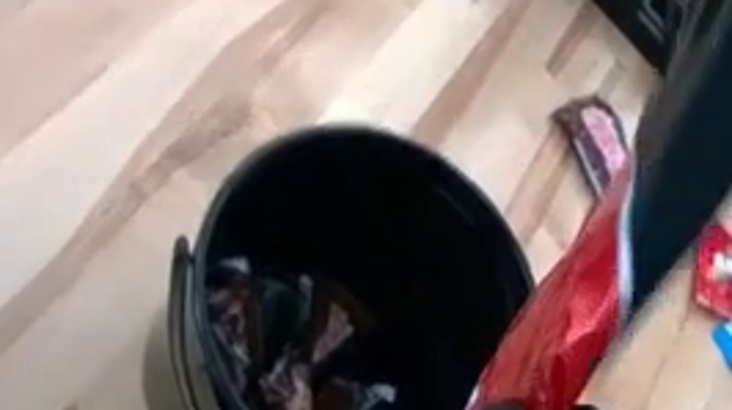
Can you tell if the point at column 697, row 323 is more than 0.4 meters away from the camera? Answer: Yes.
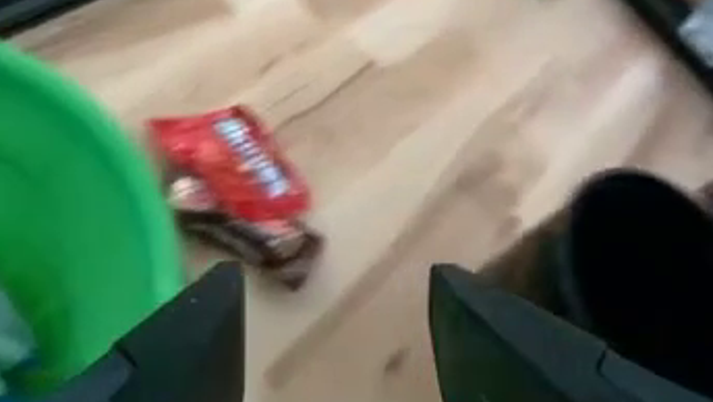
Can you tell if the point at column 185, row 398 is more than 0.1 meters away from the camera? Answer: No.
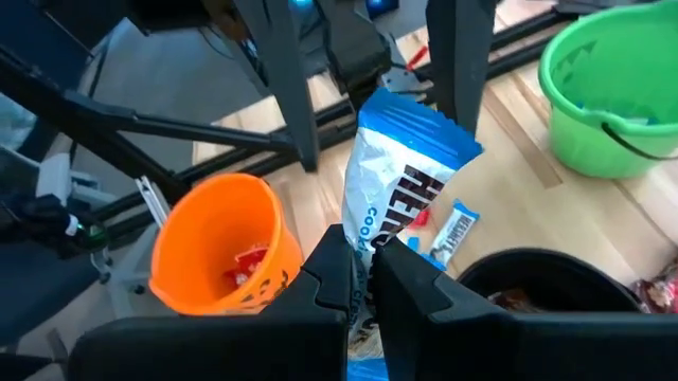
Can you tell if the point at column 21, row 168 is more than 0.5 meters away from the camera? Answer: Yes.
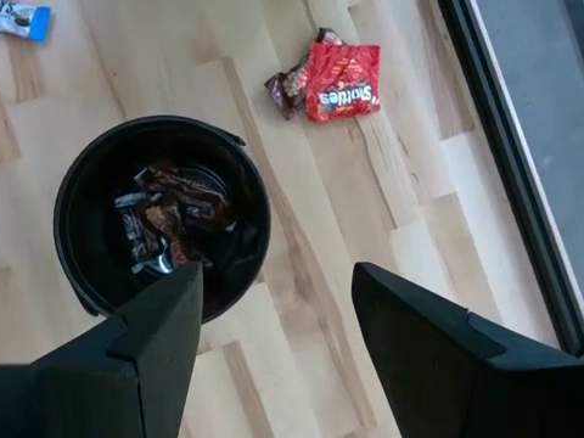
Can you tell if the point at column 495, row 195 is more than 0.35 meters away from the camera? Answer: Yes.
